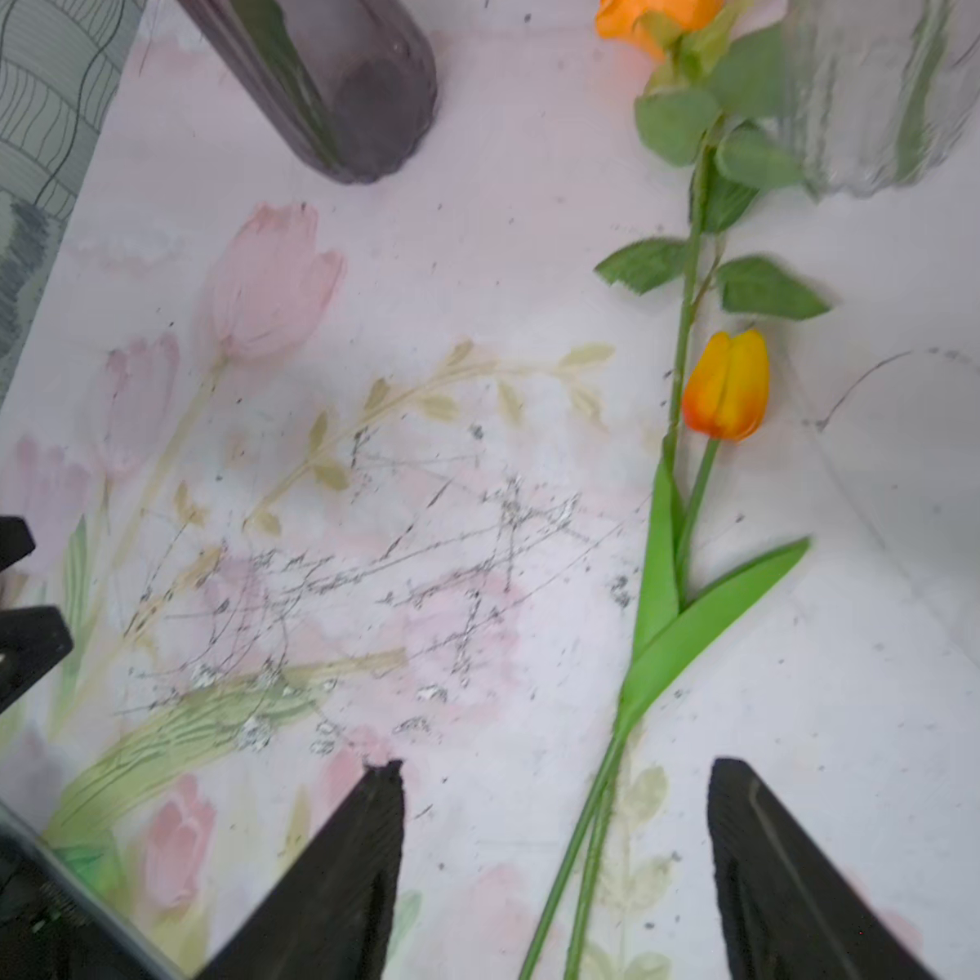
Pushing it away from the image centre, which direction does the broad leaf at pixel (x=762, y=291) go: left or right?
right
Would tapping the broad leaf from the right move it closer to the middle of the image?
yes
